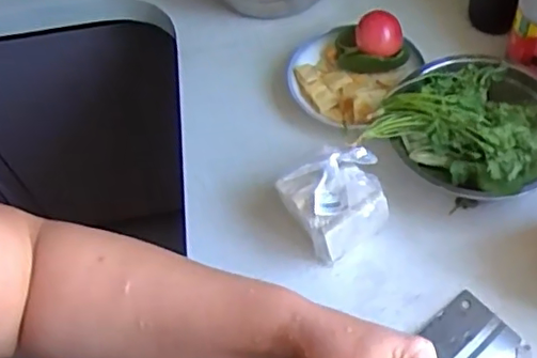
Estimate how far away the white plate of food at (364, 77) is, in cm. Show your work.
Edge pixels: (395, 17), (304, 110)
Physical size: about 16.6 cm
Apparent size = sqrt((395 - 304)^2 + (110 - 17)^2) = 130 px
Focal length: about 630 px
Distance = focal length * physical size / apparent size = 630 * 16.6 / 130 = 80.4 cm
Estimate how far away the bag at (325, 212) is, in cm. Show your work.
Edge pixels: (287, 209), (376, 158)
Physical size: about 10.9 cm
Apparent size = sqrt((376 - 287)^2 + (209 - 158)^2) = 103 px
Distance = focal length * physical size / apparent size = 630 * 10.9 / 103 = 66.7 cm
